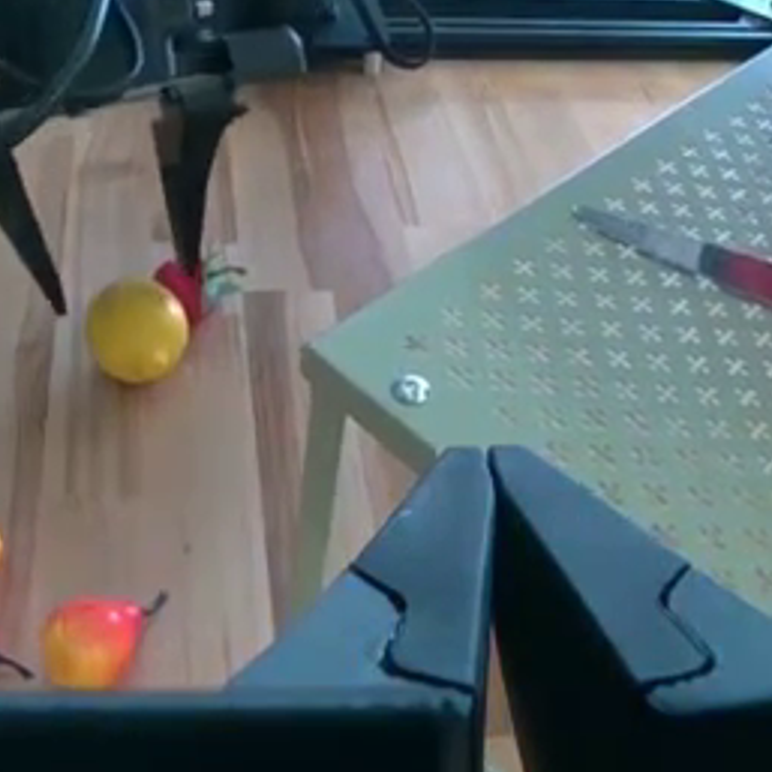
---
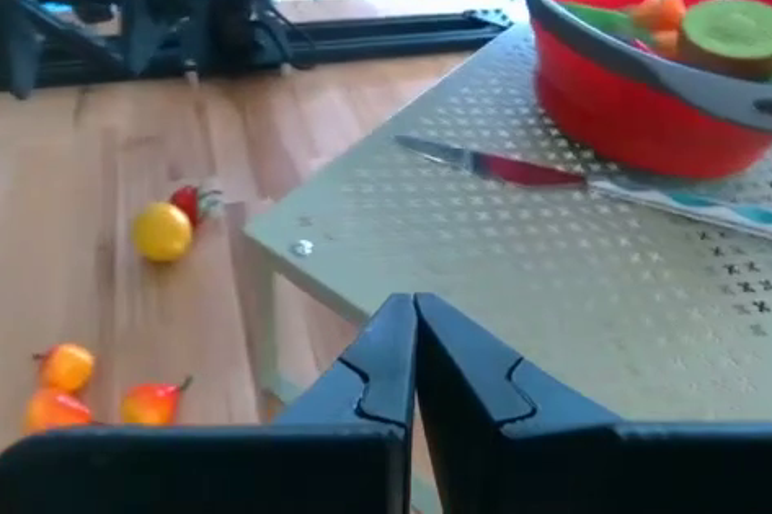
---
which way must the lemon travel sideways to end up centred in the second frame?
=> Right.
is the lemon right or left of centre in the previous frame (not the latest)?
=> Left.
